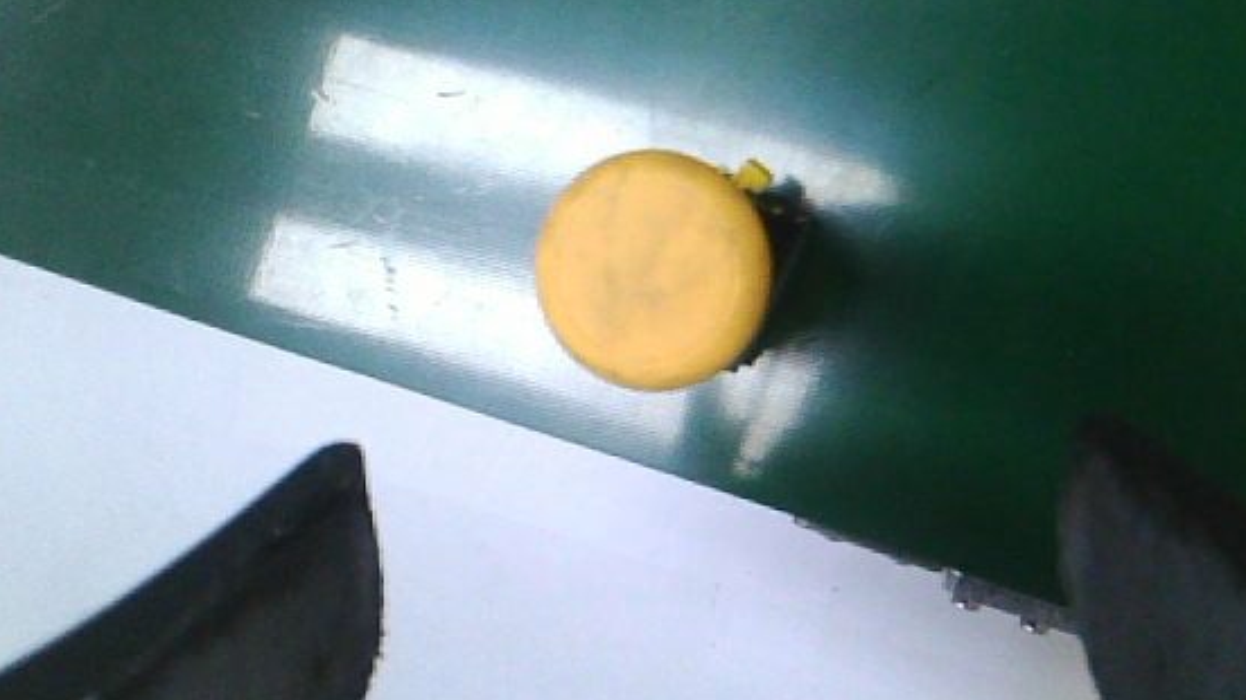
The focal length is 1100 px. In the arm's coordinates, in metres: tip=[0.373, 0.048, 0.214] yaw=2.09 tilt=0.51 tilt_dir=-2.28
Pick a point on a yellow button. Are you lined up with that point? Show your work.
Yellow button: pixel (653, 256)
Where the gripper would land: (832, 426)
Gap right in the picture ≈ -0.016 m
Gap up in the picture ≈ 0.031 m
Picture right, in the arm's axes = (cos(yaw), sin(yaw)) = (cos(2.09), sin(2.09)) = (-0.496, 0.868)
Picture up, in the arm's axes = (-sin(yaw), cos(yaw)) = (-0.868, -0.496)
Move = gap right × picture right + gap up × picture up = -0.016 × (-0.496, 0.868) + 0.031 × (-0.868, -0.496) = (-0.019, -0.029) m
New position = tip + move = (0.373, 0.048) + (-0.019, -0.029) = (0.354, 0.019) m
Length of the move = √((-0.019)² + (-0.029)²) = 0.035 m
Lined up (within 0.02 m)? 0.035 ≥ 0.02, so no
